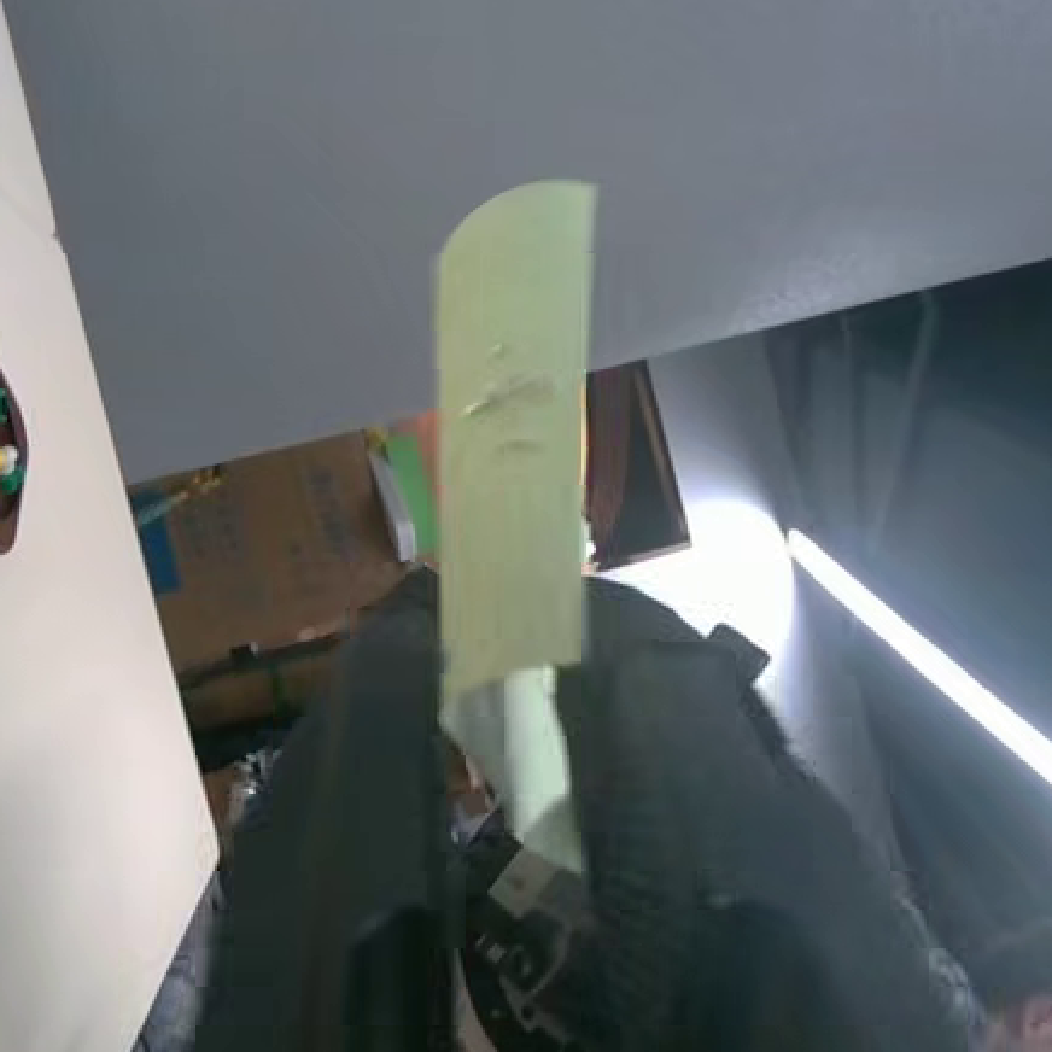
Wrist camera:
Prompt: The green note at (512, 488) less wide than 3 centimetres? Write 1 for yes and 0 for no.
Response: 1

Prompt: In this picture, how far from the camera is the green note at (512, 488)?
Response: 7.8 centimetres

